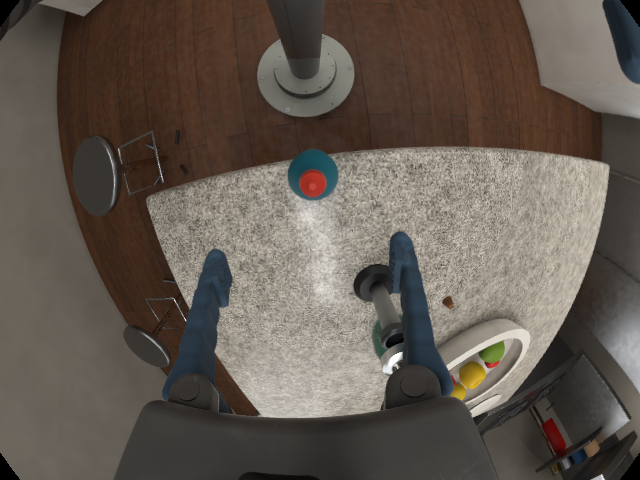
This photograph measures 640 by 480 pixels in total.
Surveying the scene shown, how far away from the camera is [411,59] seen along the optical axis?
1023mm

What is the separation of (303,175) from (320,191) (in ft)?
0.086

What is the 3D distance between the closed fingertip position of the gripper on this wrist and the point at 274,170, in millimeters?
269

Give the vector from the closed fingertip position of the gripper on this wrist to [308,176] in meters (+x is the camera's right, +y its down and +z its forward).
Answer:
(-0.003, -0.083, 0.068)

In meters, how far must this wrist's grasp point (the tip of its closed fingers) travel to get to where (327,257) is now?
0.294

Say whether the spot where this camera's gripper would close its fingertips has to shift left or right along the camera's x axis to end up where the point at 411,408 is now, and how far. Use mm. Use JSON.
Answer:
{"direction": "right", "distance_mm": 33}

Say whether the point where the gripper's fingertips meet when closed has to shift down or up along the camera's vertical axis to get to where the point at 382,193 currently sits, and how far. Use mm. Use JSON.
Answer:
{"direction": "up", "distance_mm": 101}

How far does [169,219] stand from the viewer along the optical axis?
0.424 meters

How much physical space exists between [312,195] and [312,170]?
0.029 meters

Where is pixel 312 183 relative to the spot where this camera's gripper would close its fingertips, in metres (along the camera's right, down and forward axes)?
(0.002, -0.074, 0.063)

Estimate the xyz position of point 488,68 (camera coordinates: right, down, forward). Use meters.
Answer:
(1.181, -1.202, 0.992)

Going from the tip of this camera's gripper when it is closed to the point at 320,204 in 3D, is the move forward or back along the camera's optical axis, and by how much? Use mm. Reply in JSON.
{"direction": "forward", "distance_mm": 247}

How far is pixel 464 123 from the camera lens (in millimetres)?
1179

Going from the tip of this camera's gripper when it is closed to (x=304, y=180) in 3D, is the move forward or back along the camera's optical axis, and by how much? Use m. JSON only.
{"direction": "forward", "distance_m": 0.069}

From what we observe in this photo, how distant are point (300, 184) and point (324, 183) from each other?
26 millimetres

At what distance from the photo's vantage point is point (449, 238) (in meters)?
0.459

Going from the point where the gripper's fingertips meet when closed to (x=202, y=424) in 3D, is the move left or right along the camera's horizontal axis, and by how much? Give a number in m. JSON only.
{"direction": "left", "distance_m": 0.021}

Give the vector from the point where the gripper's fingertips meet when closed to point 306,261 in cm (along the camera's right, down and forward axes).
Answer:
(-1.8, 3.0, 29.5)

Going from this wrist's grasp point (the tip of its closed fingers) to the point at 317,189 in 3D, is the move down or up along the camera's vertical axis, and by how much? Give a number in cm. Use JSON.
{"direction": "up", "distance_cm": 6.8}

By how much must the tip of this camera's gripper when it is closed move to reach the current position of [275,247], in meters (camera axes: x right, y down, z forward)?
(-0.079, 0.001, 0.280)
